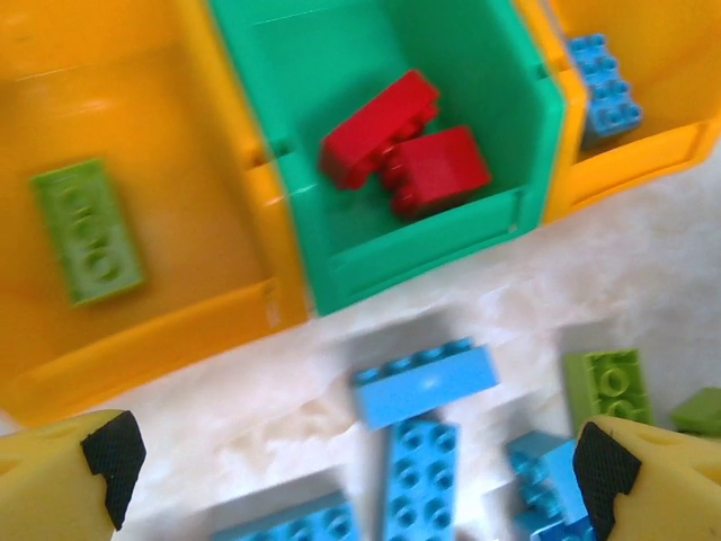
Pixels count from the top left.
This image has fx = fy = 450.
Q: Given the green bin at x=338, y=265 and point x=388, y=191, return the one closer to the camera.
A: The green bin at x=338, y=265 is closest.
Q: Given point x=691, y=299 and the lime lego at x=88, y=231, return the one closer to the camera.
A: The lime lego at x=88, y=231 is closest.
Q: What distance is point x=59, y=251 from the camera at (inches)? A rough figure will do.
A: Maybe 8 inches.
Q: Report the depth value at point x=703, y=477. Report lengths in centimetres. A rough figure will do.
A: Approximately 7 centimetres.
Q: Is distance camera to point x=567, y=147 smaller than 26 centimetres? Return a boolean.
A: True
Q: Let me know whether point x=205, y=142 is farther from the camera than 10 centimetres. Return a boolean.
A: True
